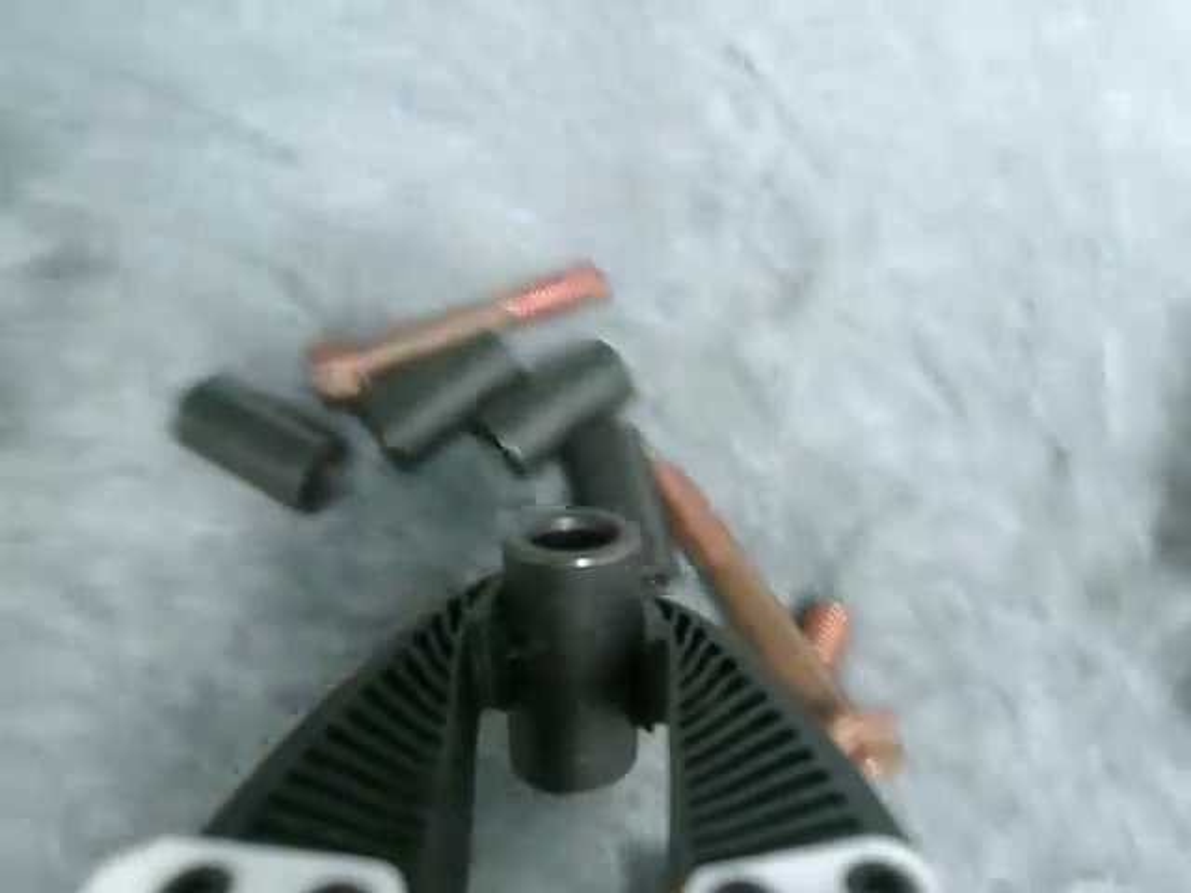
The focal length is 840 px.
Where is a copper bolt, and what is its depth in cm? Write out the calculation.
Pixel: (341, 367)
Edges: (312, 377), (608, 289)
Span in pixels = √((608 - 312)² + (377 - 289)²) = 309 px
True span ≈ 7.3 cm
Depth = focal length · true span / span in pixels = 840 · 7.3 / 309 = 19.8 cm
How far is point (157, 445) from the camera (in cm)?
18.3
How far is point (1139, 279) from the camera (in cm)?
22.6
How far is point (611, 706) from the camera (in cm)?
11.4
